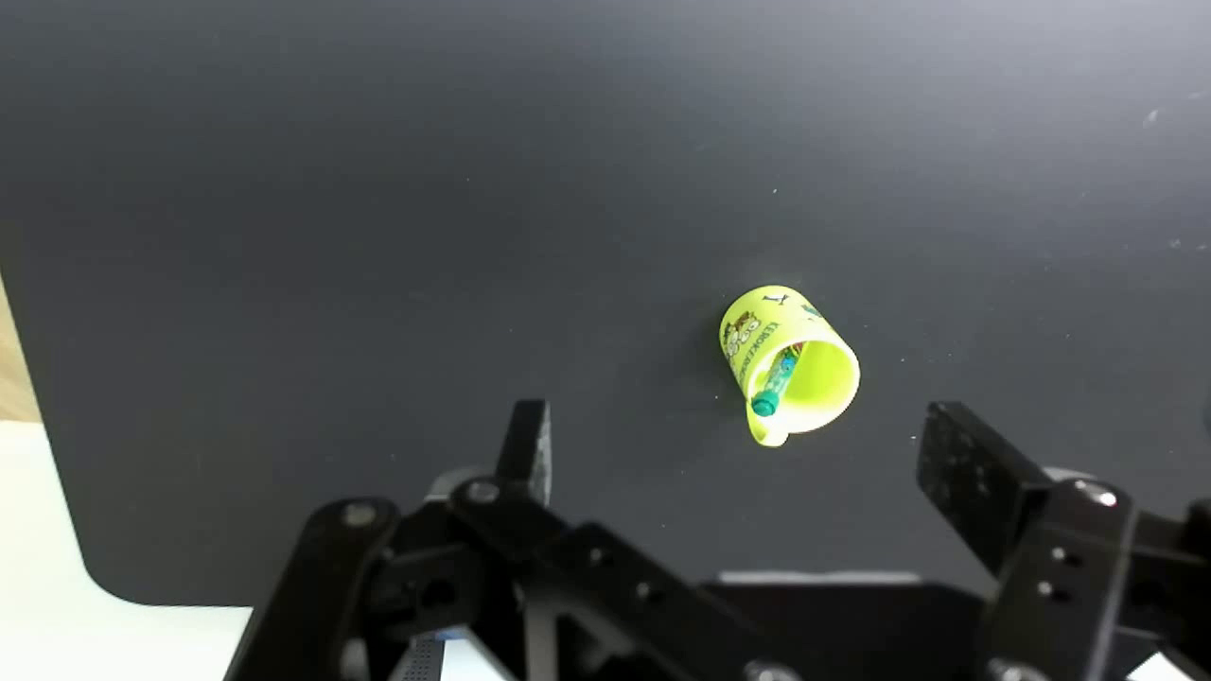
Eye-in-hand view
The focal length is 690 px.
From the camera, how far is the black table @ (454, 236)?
0.537 metres
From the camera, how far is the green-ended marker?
0.526 metres
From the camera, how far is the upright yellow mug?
0.564 metres
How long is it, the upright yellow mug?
0.124 metres
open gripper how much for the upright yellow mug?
0.081 metres
